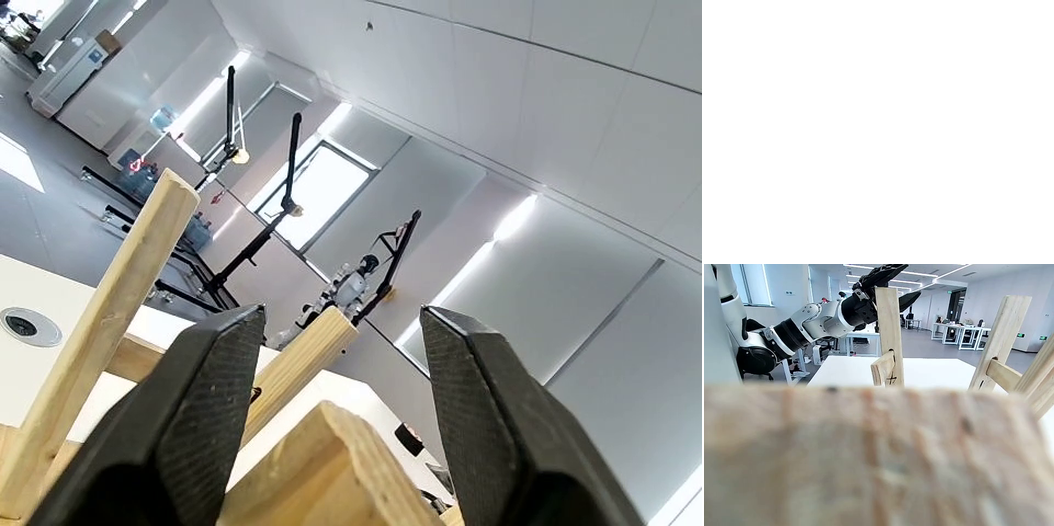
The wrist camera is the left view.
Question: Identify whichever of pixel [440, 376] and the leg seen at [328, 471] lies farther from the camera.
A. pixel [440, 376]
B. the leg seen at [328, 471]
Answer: A.

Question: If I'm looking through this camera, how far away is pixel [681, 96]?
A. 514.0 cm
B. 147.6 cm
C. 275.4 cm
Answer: B.

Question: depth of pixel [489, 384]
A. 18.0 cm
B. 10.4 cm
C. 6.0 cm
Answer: C.

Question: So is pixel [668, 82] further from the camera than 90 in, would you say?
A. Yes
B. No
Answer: B.

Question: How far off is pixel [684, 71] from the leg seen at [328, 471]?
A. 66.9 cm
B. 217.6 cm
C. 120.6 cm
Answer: B.

